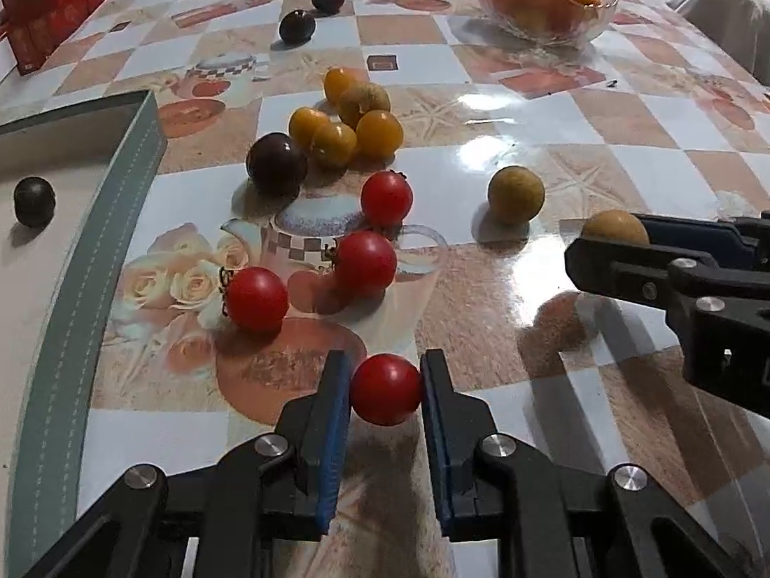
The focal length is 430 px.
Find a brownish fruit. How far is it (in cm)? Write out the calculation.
Location: (516, 192)
Endpoints: (516, 165), (516, 223)
Apparent size = 223 - 165 = 58 px
Real size ≈ 2.4 cm
Distance from the camera = focal length * real size / apparent size = 430 * 2.4 / 58 = 17.8 cm
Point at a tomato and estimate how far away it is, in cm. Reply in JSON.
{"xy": [383, 384], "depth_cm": 11.0}
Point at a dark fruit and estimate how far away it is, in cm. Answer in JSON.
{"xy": [33, 198], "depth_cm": 15.9}
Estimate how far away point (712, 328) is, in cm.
6.7
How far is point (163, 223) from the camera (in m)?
0.180
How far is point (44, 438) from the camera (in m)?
0.091
